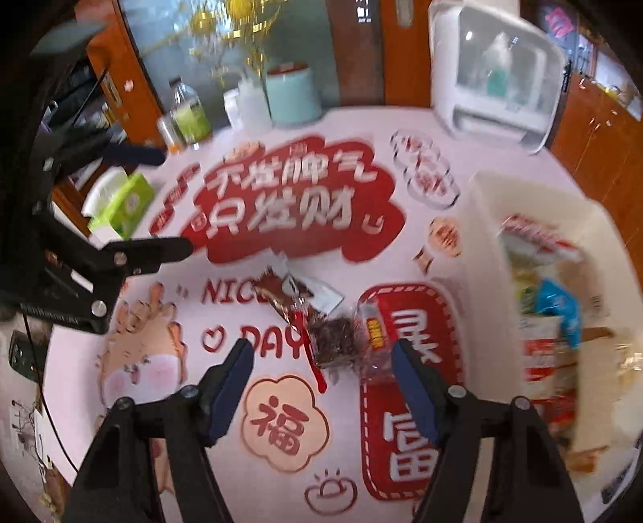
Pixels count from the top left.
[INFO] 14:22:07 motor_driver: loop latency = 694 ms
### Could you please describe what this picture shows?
Black robot grippers reach over a round pink table printed with red Chinese lettering and cartoon designs, with small packaged items in the middle, a pale bin of packets on the right, and bottles and a white cabinet at the back.

### Is pixel (453, 318) more remote from the camera than the pale pink table near (354, 475)? Reply YES or NO.
YES.

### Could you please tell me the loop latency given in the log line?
The loop latency is 694 ms.

### Give me the depth of pixel (287, 217). A rough figure will do.
Around 31 cm.

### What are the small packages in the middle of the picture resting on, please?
A pink tabletop with printed designs

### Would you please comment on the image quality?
The picture is reasonably well lit, though a little soft in its finer details.

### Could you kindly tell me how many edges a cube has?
Twelve edges

